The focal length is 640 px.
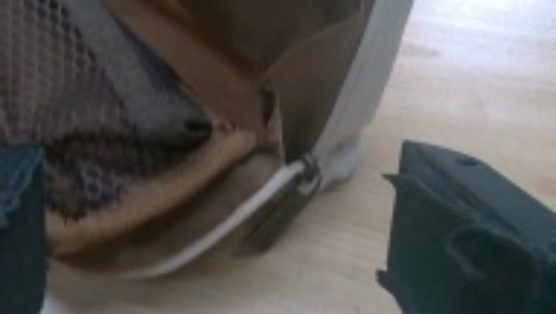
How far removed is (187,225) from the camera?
162mm

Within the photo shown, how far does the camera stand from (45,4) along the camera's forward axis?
0.172 m

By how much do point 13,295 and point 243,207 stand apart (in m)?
0.087

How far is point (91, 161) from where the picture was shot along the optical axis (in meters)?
0.154

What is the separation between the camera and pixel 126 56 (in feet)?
0.539

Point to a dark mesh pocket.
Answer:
(16, 50)

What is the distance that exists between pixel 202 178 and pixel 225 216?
0.013m

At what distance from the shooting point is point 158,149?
15.5cm

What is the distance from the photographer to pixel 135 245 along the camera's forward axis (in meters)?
0.161

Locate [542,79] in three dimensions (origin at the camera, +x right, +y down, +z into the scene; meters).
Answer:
(0.092, -0.027, 0.243)

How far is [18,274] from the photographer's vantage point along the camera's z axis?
0.081m

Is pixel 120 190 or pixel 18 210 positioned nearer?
pixel 18 210

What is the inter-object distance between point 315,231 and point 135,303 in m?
0.059

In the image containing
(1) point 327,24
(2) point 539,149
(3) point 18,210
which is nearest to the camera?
(3) point 18,210

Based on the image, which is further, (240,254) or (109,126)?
(240,254)

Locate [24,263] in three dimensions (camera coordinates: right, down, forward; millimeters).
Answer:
(-35, 15, 83)

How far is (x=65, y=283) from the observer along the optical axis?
0.598ft

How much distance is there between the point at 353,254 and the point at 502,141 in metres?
0.068
